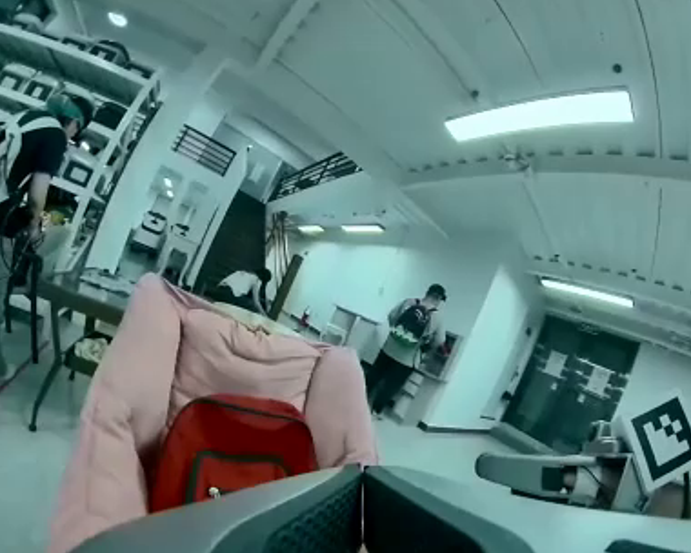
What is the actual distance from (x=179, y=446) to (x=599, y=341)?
5905mm

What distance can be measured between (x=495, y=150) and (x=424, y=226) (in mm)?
2129

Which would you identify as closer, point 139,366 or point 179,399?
point 139,366

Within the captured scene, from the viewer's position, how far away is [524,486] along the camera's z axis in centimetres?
16.5

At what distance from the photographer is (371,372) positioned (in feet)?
9.969

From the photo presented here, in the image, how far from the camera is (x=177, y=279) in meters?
4.104

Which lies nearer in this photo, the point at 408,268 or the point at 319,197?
the point at 408,268

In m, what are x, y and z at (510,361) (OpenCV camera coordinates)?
(2.814, 1.348, 4.050)

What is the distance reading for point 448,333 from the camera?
3417 mm

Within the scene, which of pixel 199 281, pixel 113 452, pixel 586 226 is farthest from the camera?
pixel 199 281

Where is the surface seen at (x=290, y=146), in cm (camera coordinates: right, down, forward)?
(-118.9, -283.0, 585.1)

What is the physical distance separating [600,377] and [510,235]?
3.123 m

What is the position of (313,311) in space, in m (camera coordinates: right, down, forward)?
(-0.627, 0.681, 5.332)

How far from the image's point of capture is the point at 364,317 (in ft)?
13.692

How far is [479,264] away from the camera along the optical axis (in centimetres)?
354.8

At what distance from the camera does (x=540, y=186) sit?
236.4 centimetres

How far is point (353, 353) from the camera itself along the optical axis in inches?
33.31

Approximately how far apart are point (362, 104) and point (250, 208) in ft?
12.485

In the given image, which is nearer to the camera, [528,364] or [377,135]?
[377,135]

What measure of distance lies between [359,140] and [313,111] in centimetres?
61.1

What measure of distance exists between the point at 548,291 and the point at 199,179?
22.857 ft

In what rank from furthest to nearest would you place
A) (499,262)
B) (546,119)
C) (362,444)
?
(499,262) → (546,119) → (362,444)

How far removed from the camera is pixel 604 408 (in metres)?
3.177
